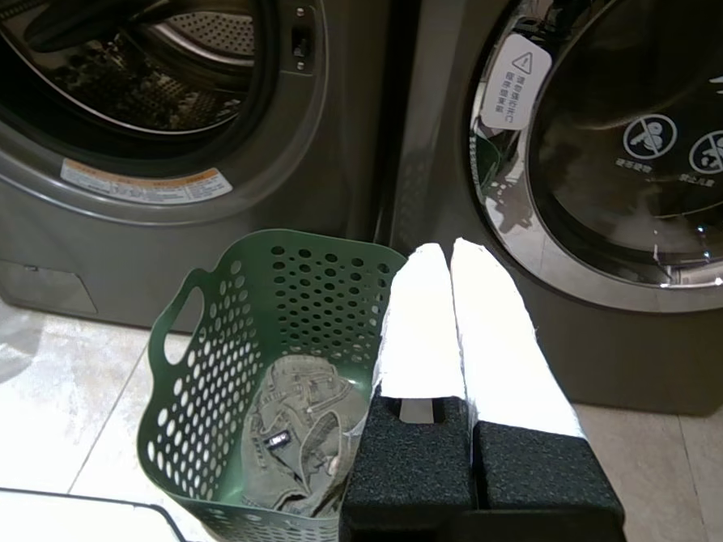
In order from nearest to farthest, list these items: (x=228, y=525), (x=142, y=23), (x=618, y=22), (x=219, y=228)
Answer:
(x=618, y=22), (x=228, y=525), (x=219, y=228), (x=142, y=23)

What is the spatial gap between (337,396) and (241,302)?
0.706ft

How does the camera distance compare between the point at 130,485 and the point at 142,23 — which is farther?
the point at 142,23

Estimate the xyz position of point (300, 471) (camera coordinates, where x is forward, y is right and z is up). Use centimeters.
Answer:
(79.9, -9.1, -30.3)

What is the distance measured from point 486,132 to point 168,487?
543mm

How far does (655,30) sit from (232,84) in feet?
2.805

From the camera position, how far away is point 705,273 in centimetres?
66.5

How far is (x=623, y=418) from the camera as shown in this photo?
3.136 feet

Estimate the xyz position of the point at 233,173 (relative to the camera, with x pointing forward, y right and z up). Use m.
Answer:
(0.759, -0.178, 0.138)

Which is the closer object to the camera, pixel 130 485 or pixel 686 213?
pixel 686 213

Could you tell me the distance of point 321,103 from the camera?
634 mm

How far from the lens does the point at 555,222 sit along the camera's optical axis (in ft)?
2.165

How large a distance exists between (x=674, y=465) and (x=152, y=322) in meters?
0.992

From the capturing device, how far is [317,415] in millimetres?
837

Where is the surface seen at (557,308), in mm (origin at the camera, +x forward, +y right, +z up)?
(774, 298, -56)

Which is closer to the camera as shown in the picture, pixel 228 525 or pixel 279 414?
pixel 228 525

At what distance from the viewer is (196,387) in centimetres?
69.7

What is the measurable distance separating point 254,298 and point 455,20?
51.3cm

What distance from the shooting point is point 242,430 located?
871mm

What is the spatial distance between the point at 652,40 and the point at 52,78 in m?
0.813

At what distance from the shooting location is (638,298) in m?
0.694

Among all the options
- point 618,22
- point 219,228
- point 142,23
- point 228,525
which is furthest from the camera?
point 142,23

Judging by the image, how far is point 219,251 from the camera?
2.738 feet
